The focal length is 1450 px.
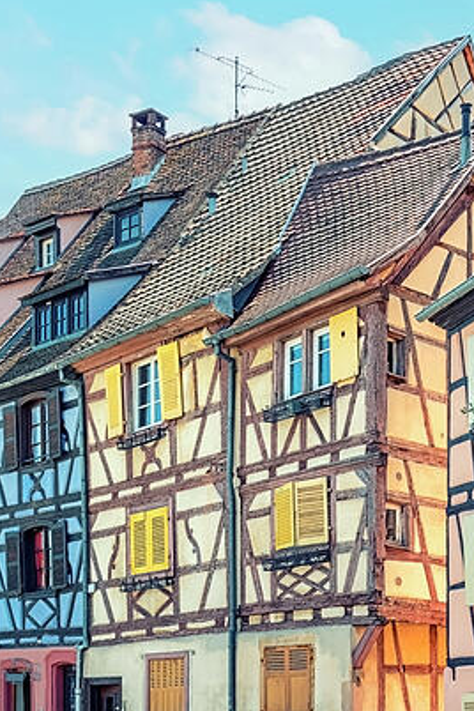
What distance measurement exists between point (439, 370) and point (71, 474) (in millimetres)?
9752

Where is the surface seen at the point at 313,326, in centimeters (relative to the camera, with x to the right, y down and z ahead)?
(124, -46, 2342)

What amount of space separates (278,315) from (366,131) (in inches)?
250

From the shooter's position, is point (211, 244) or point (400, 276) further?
point (211, 244)

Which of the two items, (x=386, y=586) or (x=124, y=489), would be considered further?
(x=124, y=489)

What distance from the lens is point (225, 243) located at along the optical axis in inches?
1119

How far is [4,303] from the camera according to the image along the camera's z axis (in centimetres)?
3522

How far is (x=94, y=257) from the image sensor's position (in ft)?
108

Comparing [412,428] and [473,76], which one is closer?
[412,428]

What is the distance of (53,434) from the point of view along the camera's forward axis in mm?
30727

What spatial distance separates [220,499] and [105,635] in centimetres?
486

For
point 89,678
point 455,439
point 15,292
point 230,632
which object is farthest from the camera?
point 15,292

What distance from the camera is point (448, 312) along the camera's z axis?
2044 centimetres

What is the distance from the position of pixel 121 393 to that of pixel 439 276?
7773 mm

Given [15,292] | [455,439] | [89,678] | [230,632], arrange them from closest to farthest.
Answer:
[455,439], [230,632], [89,678], [15,292]

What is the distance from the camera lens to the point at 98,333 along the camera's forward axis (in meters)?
29.7

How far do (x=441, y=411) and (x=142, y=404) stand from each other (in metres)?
7.23

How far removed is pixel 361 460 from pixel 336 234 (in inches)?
189

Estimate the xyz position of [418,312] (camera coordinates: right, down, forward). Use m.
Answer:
(2.81, -0.67, 22.59)

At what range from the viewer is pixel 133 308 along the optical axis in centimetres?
2917

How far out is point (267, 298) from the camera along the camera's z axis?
24813 mm

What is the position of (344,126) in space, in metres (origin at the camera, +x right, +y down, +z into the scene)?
(2.15, -4.56, 29.48)

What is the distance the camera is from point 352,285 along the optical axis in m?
22.1
